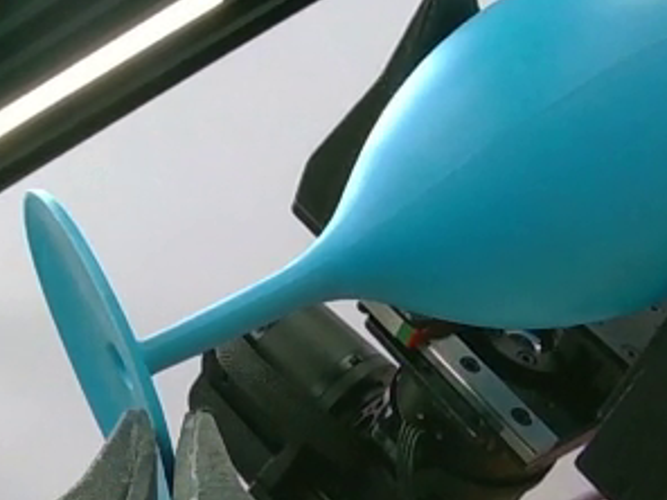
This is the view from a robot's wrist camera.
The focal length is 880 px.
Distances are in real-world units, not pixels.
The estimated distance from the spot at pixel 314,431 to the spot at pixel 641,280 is 17.4 cm.
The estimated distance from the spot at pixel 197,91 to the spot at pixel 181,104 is 1.9 cm.
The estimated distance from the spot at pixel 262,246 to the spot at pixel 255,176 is 6.4 cm.
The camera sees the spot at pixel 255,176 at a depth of 78.6 cm.
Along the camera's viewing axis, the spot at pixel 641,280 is 17.4 cm out.
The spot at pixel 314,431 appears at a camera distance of 32.3 cm.
